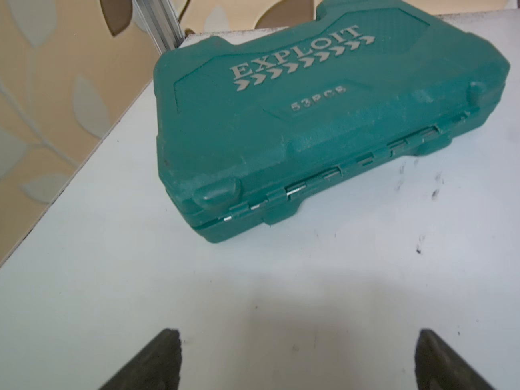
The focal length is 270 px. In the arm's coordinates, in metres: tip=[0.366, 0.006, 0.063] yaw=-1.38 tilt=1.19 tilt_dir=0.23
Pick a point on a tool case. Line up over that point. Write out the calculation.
Tool case: pixel (286, 111)
Going straight down, the gripper lands at: (309, 372)
Error right in the image ≈ -0.006 m
Error up in the image ≈ 0.126 m
Image right, in the arm's axes = (cos(yaw), sin(yaw)) = (cos(-1.38), sin(-1.38)) = (0.190, -0.982)
Image up, in the arm's axes = (-sin(yaw), cos(yaw)) = (0.982, 0.190)
Move = error right * image right + error up * image up = -0.006 * (0.190, -0.982) + 0.126 * (0.982, 0.190) = (0.123, 0.030) m
Goal = tip + move = (0.366, 0.006) + (0.123, 0.030) = (0.489, 0.036) m
Length of the move = sqrt(0.123^2 + 0.030^2) = 0.127 m
Lined up before moving (within 0.02 m)? 0.127 >= 0.02, so no
